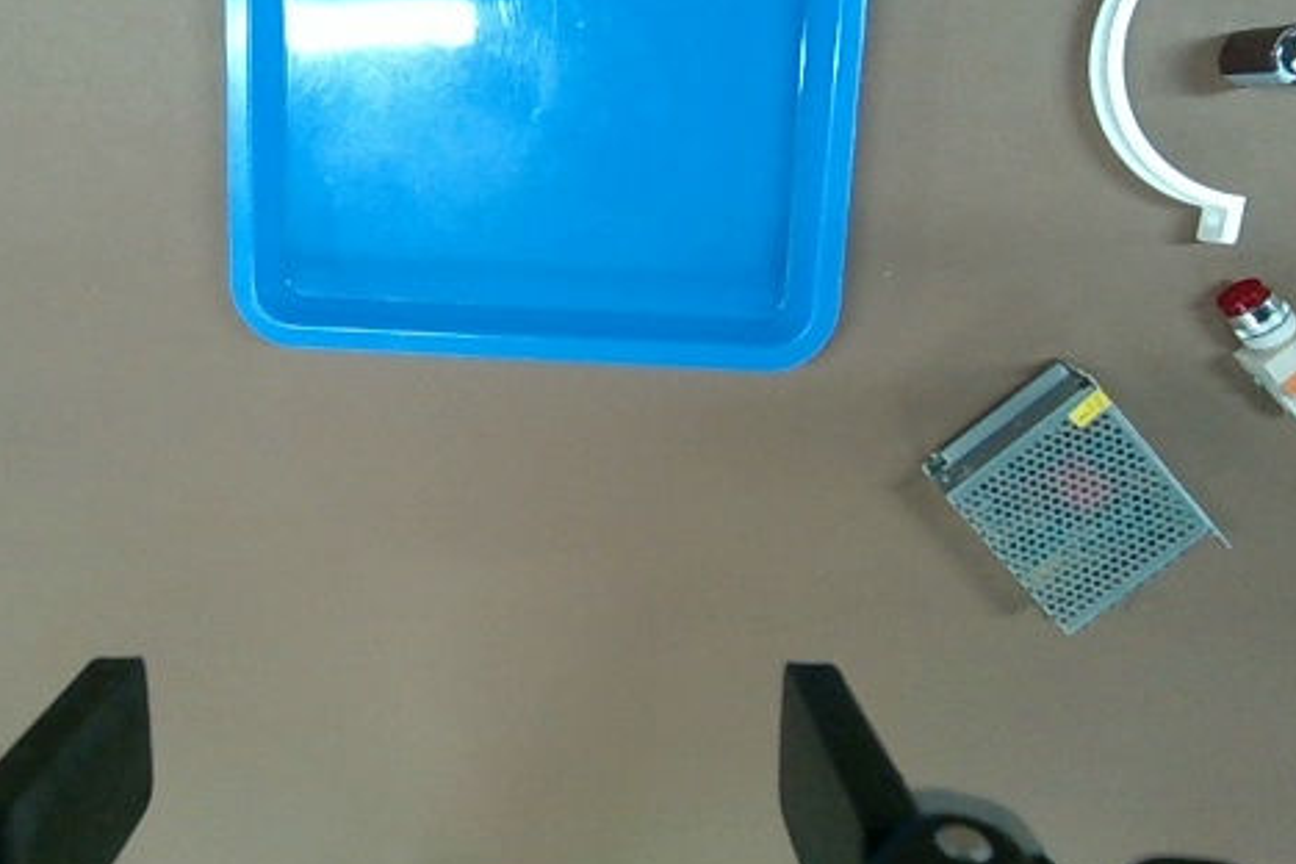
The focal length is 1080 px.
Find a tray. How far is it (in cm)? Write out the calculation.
Pixel: (544, 84)
Opposite edges: (227, 102), (853, 115)
Apparent size = √((853 - 227)² + (115 - 102)²) = 626 px
Physical size ≈ 33.4 cm
Depth = focal length · physical size / apparent size = 1080 · 33.4 / 626 = 57.6 cm
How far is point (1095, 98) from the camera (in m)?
0.56
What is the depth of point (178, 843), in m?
0.70
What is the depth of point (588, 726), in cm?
66.6
